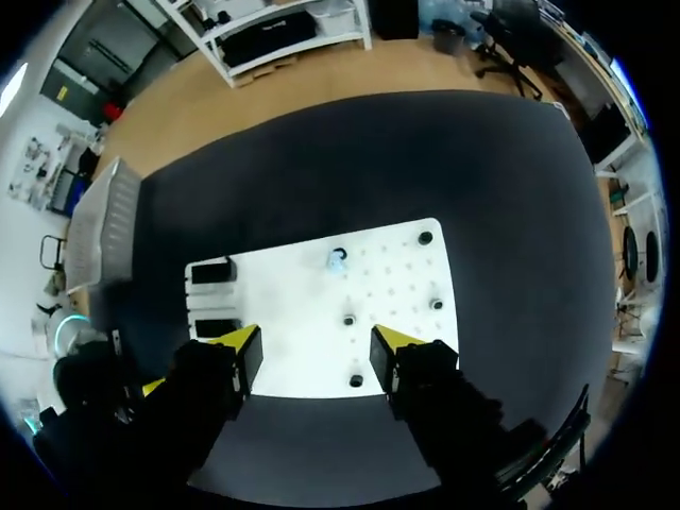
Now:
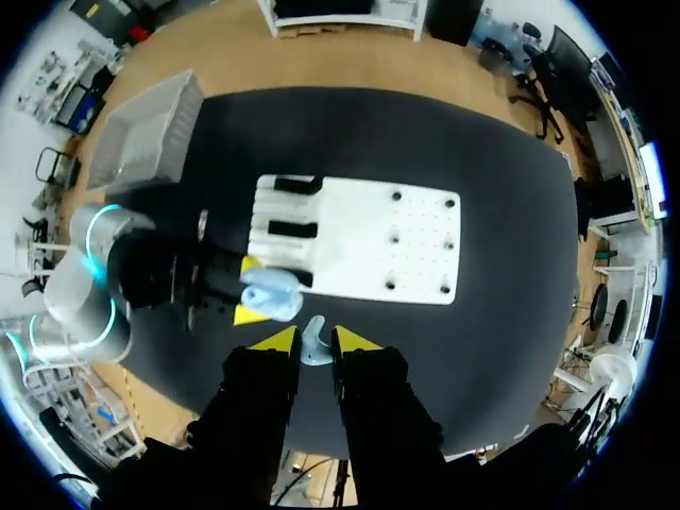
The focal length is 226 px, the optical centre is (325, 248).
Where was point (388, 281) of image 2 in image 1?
[352, 374]
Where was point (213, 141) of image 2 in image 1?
[149, 229]
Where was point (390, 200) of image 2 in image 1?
[333, 261]
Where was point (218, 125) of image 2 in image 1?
[151, 210]
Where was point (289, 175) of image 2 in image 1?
[209, 260]
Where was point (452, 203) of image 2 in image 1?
[428, 236]
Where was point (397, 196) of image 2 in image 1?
[342, 252]
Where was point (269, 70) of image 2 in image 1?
[233, 122]
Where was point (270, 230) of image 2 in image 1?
[198, 332]
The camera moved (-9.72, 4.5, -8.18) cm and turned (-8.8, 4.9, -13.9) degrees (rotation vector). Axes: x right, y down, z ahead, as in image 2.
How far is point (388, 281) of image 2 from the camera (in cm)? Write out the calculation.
In image 1: (352, 374)
Lens distortion: too large to triangulate
Depth by eye ≈ 28.6 cm
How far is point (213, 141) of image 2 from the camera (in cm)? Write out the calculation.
In image 1: (149, 229)
Lens distortion: too large to triangulate
Depth by eye ≈ 33.5 cm
